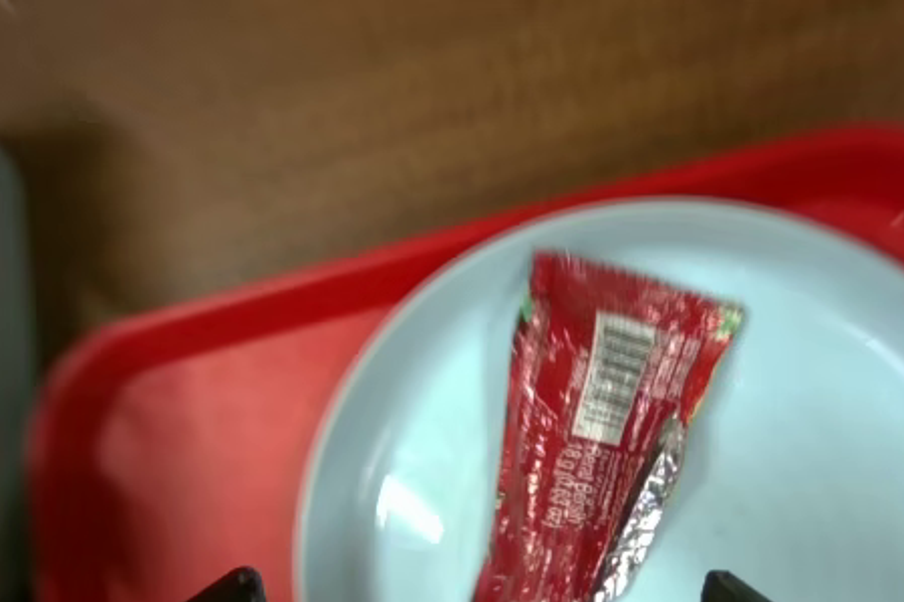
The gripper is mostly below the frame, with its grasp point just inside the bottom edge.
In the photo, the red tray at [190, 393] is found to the left of the gripper.
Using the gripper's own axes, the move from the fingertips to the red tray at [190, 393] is 9.7 cm to the left, 2.8 cm down and 11.9 cm forward.
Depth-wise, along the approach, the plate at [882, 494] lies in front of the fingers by 5.7 cm.
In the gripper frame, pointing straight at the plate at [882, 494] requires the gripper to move down.
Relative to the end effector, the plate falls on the right.
